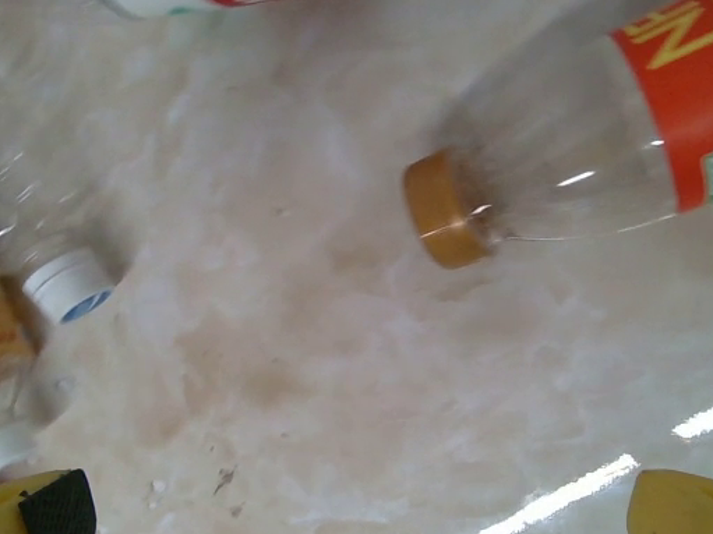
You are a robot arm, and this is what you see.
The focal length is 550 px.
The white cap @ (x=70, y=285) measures 3.0 cm across.
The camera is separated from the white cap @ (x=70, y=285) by 23.2 cm.
